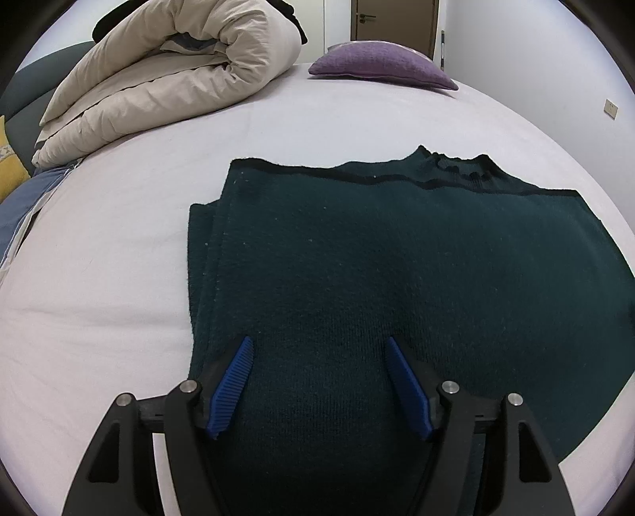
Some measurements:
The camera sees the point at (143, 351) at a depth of 11 centimetres.
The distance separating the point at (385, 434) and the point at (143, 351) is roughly 14 centimetres.
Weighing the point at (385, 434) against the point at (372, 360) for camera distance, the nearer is the point at (385, 434).
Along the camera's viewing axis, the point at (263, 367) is 10 centimetres out.
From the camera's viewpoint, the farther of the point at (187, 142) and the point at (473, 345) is the point at (187, 142).
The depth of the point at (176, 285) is 14 centimetres.
